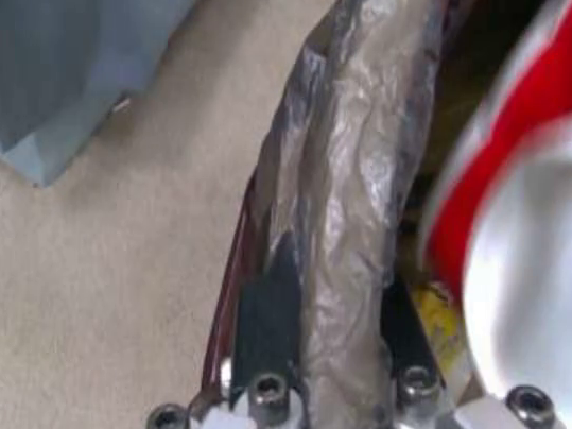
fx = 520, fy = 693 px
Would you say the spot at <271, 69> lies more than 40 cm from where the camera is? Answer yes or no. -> yes
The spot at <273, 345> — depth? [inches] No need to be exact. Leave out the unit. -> 4
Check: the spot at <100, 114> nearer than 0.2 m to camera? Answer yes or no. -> no
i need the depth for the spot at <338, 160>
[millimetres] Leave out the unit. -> 109
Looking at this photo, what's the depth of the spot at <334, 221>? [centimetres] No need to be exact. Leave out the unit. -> 11
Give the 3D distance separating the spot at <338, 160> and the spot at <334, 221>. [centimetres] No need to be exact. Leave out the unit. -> 1
